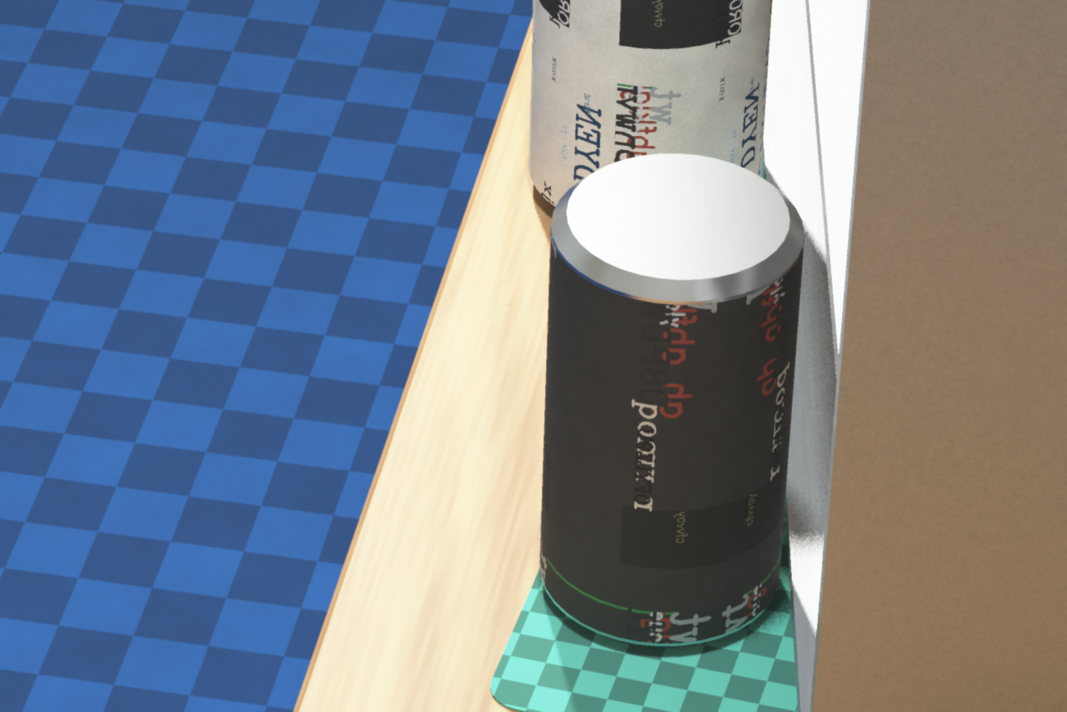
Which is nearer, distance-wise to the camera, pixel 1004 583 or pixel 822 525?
pixel 1004 583

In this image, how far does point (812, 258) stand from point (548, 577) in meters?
0.178

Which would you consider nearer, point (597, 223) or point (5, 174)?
point (597, 223)

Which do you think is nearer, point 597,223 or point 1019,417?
point 1019,417

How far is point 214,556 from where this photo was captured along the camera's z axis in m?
2.571

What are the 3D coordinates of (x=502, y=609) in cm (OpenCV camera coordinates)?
(-0.9, 6.9, 123.6)

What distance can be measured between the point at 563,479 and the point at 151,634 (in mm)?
1334

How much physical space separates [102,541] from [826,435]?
1.333 m

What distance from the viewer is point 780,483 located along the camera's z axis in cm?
121.1

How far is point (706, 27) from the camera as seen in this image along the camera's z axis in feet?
4.372

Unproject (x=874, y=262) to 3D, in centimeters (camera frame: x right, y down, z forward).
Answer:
(8.0, -2.2, 106.1)

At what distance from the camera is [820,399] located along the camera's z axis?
4.281 ft

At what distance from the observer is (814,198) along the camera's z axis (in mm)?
1388

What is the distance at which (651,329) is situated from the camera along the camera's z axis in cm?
115.7

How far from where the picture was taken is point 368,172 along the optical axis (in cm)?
289.0

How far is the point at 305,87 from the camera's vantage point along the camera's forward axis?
9.740 feet

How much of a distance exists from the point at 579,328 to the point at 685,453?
4.4 centimetres
